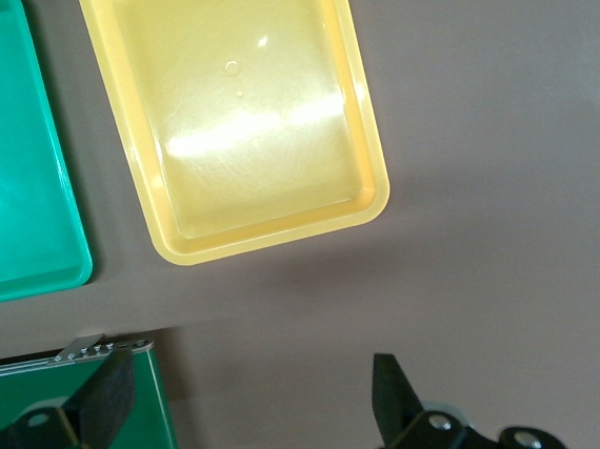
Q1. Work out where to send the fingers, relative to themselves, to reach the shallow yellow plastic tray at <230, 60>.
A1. Approximately 4.6 cm left, 19.5 cm up and 30.5 cm forward.

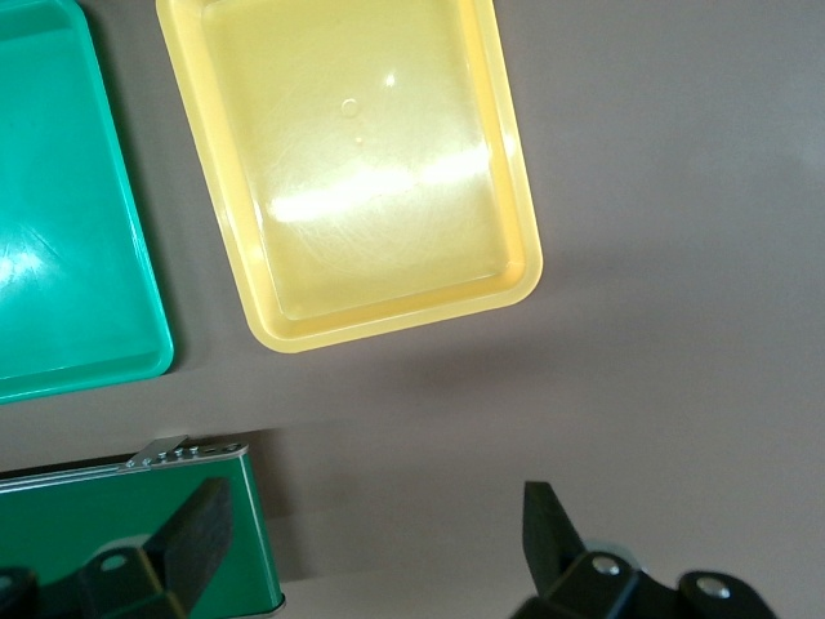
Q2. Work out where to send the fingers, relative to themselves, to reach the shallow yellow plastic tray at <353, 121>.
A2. Approximately 4.1 cm left, 19.3 cm up and 29.8 cm forward.

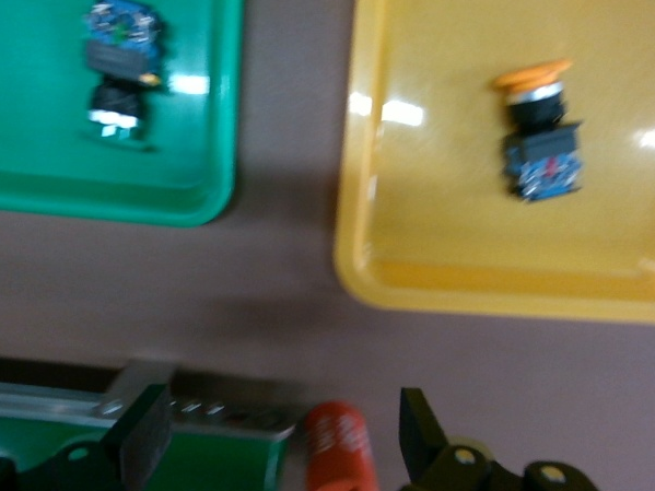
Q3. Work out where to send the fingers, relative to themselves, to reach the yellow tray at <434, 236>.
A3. Approximately 9.3 cm right, 5.2 cm up and 13.1 cm forward.

